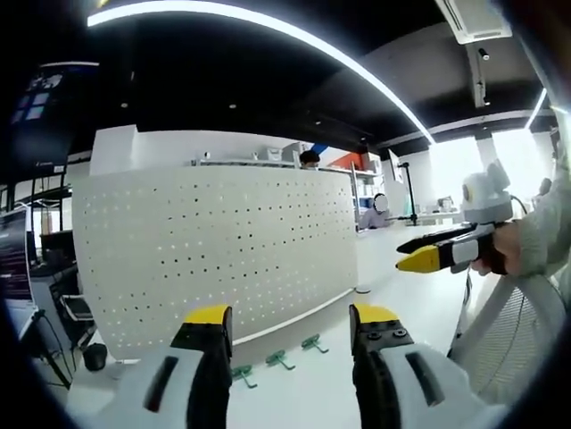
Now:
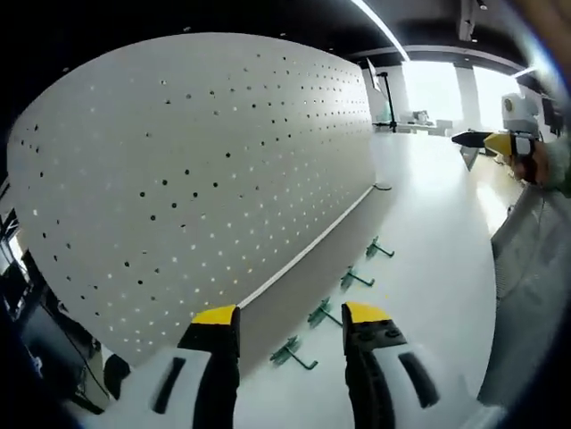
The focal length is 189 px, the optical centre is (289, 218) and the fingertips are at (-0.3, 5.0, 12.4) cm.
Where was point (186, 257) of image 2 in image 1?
[180, 305]
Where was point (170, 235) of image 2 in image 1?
[175, 288]
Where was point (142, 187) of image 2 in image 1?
[163, 257]
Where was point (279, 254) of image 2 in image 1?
[255, 322]
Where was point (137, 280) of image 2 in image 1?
[147, 305]
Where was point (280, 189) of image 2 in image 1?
[259, 278]
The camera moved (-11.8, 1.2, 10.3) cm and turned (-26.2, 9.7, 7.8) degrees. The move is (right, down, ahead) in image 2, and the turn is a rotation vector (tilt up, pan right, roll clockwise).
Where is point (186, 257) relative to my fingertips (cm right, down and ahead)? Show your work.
Match in image 1: (180, 305)
Lens distortion: too large to triangulate
Estimated depth ≈ 18.3 cm
Right of the camera ≈ -11.3 cm
Down from the camera ≈ 4.3 cm
Offset = (right, down, depth) - fingertips = (-11.3, 4.3, 18.3) - (-0.3, 5.0, 12.4) = (-11.0, -0.7, 5.9) cm
Between the fingers? no
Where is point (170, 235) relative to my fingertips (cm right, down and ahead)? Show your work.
Match in image 1: (175, 288)
Lens distortion: too large to triangulate
Estimated depth ≈ 16.7 cm
Right of the camera ≈ -12.2 cm
Down from the camera ≈ 1.8 cm
Offset = (right, down, depth) - fingertips = (-12.2, 1.8, 16.7) - (-0.3, 5.0, 12.4) = (-11.9, -3.2, 4.3) cm
Between the fingers? no
